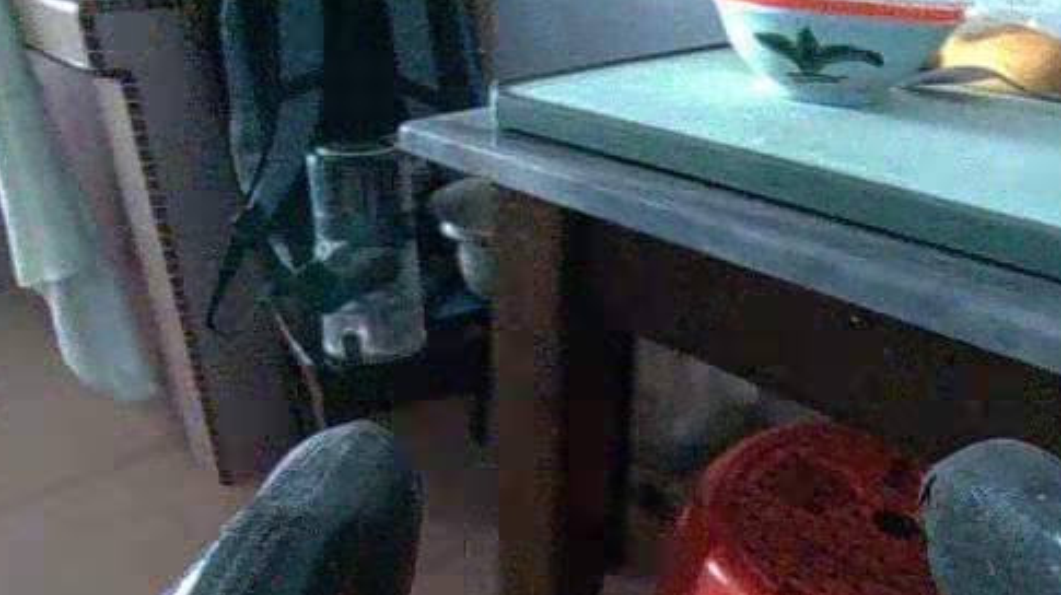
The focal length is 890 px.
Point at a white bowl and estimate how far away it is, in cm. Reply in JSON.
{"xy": [834, 33], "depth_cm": 46.5}
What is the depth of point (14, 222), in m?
1.176
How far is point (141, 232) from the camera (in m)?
1.150
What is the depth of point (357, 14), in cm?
97.1
